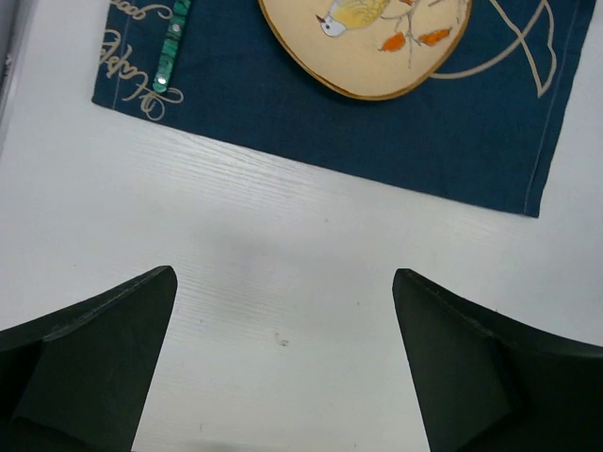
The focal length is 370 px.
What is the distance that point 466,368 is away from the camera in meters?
0.086

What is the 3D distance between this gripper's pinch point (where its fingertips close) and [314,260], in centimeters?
21.8

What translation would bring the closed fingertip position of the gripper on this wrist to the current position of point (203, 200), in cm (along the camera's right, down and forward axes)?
(-8.2, -4.7, 19.4)

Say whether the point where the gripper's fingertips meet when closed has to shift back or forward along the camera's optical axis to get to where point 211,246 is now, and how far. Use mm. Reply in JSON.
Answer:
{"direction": "forward", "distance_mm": 199}

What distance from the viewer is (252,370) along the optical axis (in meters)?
0.366

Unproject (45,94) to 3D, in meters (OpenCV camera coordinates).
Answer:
(-0.218, -0.119, 0.314)

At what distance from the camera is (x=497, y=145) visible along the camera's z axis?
38.2 centimetres

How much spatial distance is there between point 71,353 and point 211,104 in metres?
0.293

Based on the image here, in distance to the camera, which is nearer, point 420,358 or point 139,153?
point 420,358

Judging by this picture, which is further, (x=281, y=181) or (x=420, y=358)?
(x=281, y=181)

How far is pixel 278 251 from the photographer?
359 millimetres

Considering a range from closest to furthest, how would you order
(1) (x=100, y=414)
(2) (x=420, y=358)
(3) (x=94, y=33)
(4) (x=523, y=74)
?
(1) (x=100, y=414), (2) (x=420, y=358), (3) (x=94, y=33), (4) (x=523, y=74)

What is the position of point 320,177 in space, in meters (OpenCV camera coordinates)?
(0.023, -0.053, 0.359)

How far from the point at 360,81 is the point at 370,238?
15.1 cm

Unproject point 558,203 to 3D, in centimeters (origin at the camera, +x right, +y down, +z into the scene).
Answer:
(28.9, -3.2, 40.4)

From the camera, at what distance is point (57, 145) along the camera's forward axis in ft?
1.048

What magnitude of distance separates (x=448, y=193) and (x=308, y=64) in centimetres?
19.0

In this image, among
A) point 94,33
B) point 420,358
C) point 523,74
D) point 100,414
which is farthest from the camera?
point 523,74

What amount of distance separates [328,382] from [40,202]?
322mm

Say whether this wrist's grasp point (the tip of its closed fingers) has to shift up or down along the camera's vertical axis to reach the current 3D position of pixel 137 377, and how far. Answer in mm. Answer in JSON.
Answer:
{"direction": "down", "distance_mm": 29}

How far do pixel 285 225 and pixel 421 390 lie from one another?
0.831ft

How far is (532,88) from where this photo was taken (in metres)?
0.382

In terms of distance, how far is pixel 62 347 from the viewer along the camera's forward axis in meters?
0.078

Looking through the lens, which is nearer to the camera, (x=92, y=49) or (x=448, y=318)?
(x=448, y=318)

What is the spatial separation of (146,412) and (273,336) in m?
0.143

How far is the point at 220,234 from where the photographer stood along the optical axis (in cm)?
34.9

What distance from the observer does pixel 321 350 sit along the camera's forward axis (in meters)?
0.376
